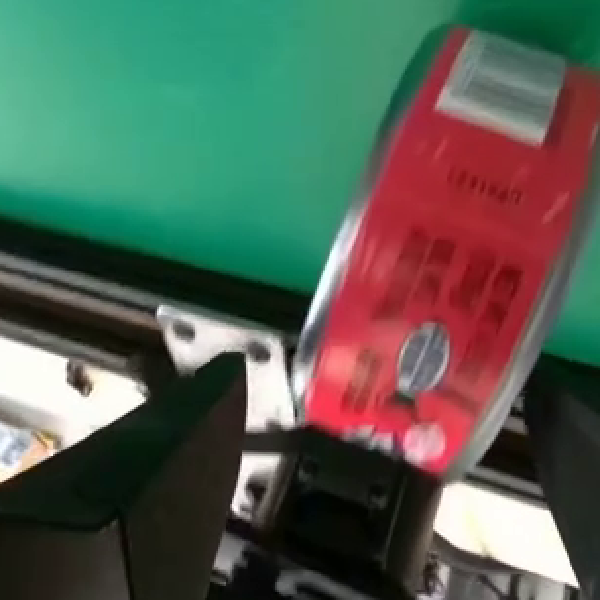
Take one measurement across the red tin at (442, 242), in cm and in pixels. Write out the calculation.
Physical size ~ 3.3 cm
Edges: (353, 206), (564, 292)
Apparent size = sqrt((564 - 353)**2 + (292 - 206)**2) = 228 px
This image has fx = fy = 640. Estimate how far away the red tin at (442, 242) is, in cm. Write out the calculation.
Distance from the camera = focal length * physical size / apparent size = 640 * 3.3 / 228 = 9.3 cm
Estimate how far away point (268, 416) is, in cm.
24.9
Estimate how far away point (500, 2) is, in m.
0.137
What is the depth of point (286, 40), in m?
0.163
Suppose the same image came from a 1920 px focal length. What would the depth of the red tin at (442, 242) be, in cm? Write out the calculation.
Distance from the camera = focal length * physical size / apparent size = 1920 * 3.3 / 228 = 27.8 cm
